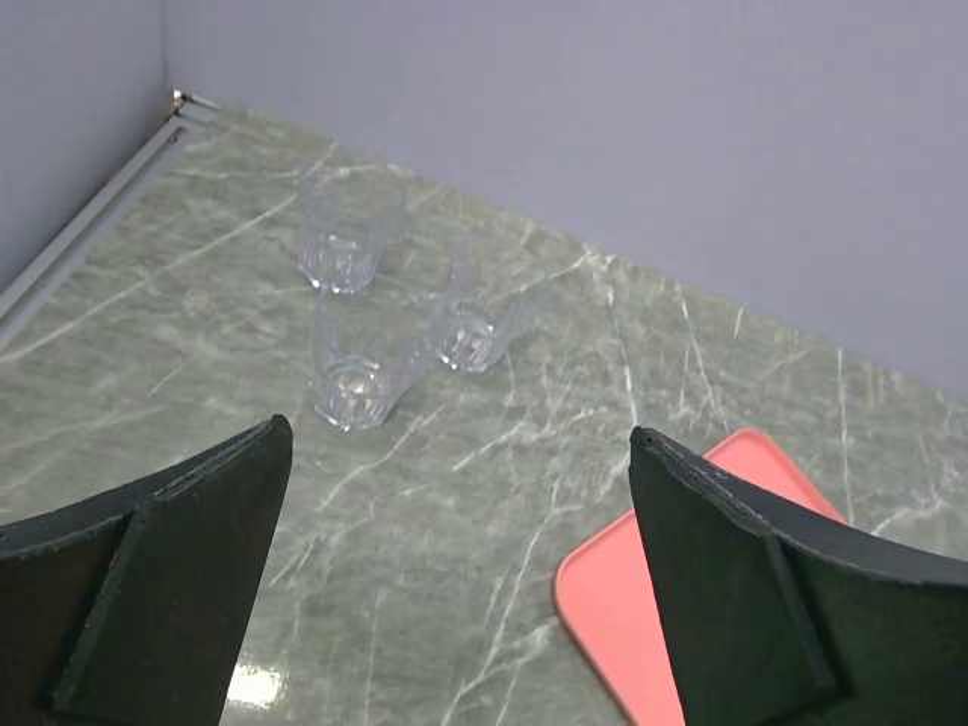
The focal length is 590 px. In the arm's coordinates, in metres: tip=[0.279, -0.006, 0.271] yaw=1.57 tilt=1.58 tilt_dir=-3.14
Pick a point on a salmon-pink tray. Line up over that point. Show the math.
Salmon-pink tray: at (602, 583)
Spot straight below the gripper: (309, 667)
Gap right in the picture ≈ 0.197 m
Gap up in the picture ≈ 0.075 m
Picture right, in the arm's axes = (cos(yaw), sin(yaw)) = (cos(1.57), sin(1.57)) = (0.001, 1.000)
Picture up, in the arm's axes = (-sin(yaw), cos(yaw)) = (-1.000, 0.001)
Move = gap right × picture right + gap up × picture up = 0.197 × (0.001, 1.000) + 0.075 × (-1.000, 0.001) = (-0.075, 0.197) m
Goal = tip + move = (0.279, -0.006) + (-0.075, 0.197) = (0.204, 0.191) m
Length of the move = √((-0.075)² + 0.197²) = 0.211 m
Already lined up (within 0.02 m)? 0.211 ≥ 0.02, so no
